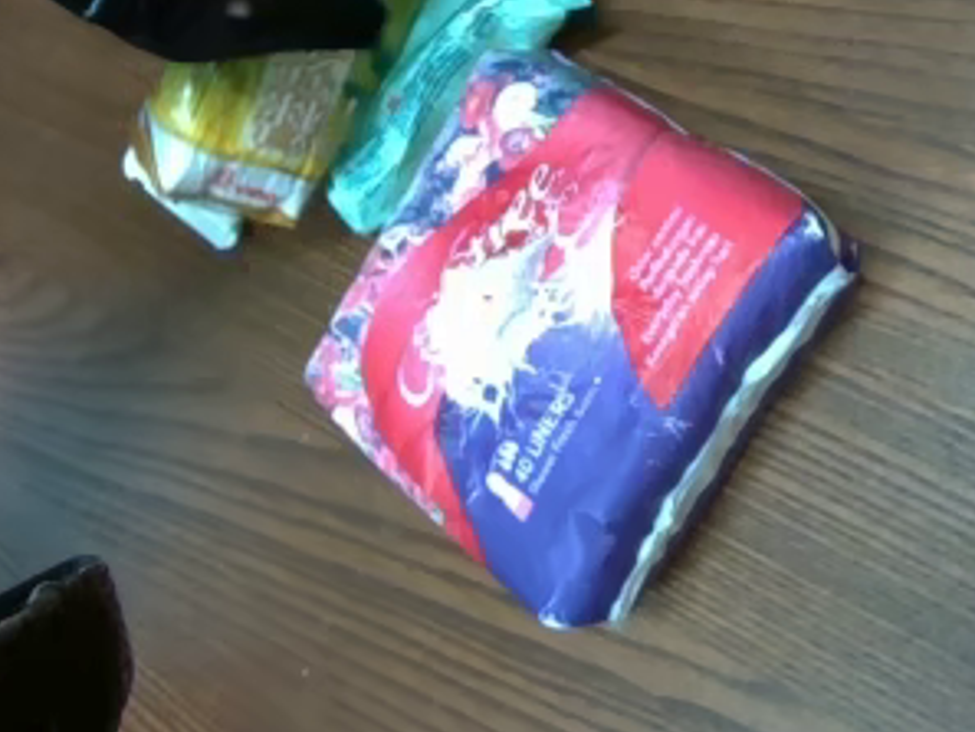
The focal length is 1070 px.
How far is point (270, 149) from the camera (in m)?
0.364
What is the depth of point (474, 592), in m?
0.358
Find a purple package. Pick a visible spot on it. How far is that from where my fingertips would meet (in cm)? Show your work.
Where the fingertips would meet: at (631, 619), depth ≈ 9.5 cm
Purple package: at (602, 280), depth ≈ 28.4 cm
Forward = object depth - fingertip depth = 28.4 - 9.5 = 18.9 cm
Right of the fingertips ≈ -0.8 cm
Down from the fingertips ≈ -2.1 cm
Straight-line distance = sqrt(forward^2 + right^2 + down^2) = sqrt(18.9^2 + (-0.8)^2 + (-2.1)^2) = 19.0 cm
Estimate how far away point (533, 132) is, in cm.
30.5
